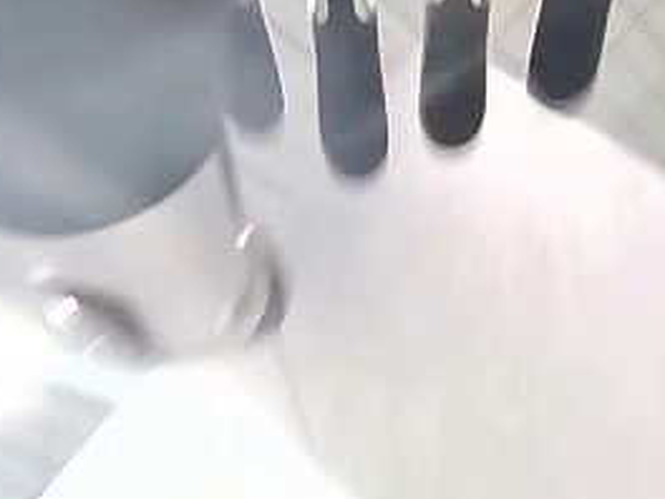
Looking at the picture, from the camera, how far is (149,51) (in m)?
0.068

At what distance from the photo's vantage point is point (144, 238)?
0.087m

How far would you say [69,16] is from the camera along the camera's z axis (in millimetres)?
60

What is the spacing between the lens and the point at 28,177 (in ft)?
0.221

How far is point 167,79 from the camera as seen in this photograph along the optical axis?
0.074 m

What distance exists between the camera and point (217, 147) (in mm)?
92

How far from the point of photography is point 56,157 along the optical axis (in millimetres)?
71

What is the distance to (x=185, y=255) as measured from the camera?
9.4 centimetres
